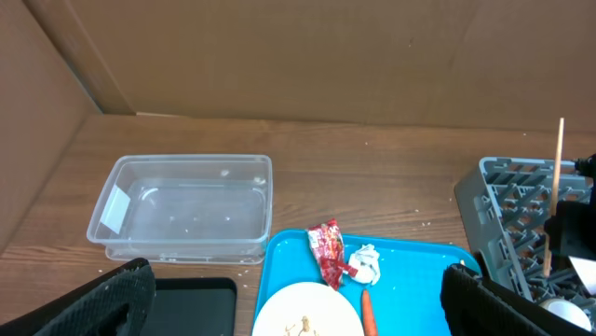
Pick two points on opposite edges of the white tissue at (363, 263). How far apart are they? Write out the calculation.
Actual size ≈ 6.8 cm
Edge pixels: (362, 246), (366, 283)
Size in pixels = √((366 − 362)² + (283 − 246)²) = 37 px
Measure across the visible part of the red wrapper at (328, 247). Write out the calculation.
Actual size ≈ 11.0 cm
Edge pixels: (319, 224), (341, 277)
Size in pixels = √((341 − 319)² + (277 − 224)²) = 57 px
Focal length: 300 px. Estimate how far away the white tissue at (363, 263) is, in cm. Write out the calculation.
Depth = focal length × actual size ÷ size in pixels = 300 × 6.8 ÷ 37 = 55.1 cm
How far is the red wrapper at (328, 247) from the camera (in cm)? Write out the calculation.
Depth = focal length × actual size ÷ size in pixels = 300 × 11.0 ÷ 57 = 57.9 cm
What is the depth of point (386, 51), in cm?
63.8
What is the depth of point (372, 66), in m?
0.670
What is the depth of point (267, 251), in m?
0.587
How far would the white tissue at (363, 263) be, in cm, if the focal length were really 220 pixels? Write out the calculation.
Depth = focal length × actual size ÷ size in pixels = 220 × 6.8 ÷ 37 = 40.4 cm
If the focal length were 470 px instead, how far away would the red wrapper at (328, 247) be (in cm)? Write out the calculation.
Depth = focal length × actual size ÷ size in pixels = 470 × 11.0 ÷ 57 = 90.7 cm
